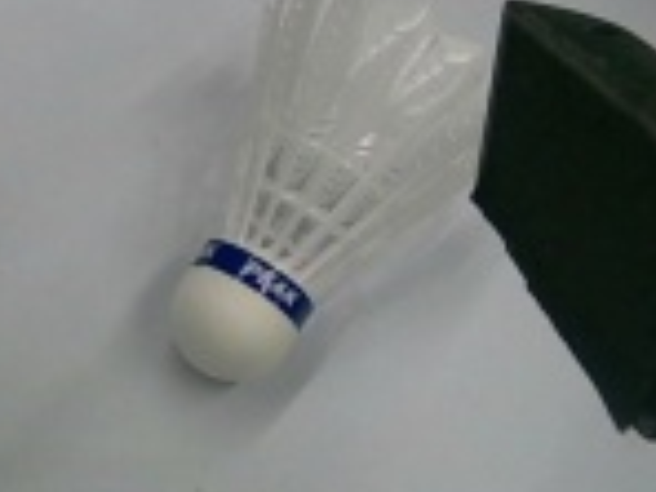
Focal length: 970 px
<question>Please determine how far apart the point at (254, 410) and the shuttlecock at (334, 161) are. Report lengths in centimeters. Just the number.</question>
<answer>5.4</answer>
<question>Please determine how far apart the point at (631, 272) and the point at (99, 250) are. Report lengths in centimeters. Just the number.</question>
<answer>13.9</answer>
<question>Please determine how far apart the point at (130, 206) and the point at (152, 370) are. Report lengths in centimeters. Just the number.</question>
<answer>3.9</answer>
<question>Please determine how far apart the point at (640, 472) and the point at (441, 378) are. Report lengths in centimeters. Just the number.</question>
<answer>4.7</answer>
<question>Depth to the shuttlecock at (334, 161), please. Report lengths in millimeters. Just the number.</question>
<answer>191</answer>
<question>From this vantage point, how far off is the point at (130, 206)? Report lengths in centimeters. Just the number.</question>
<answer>21.5</answer>
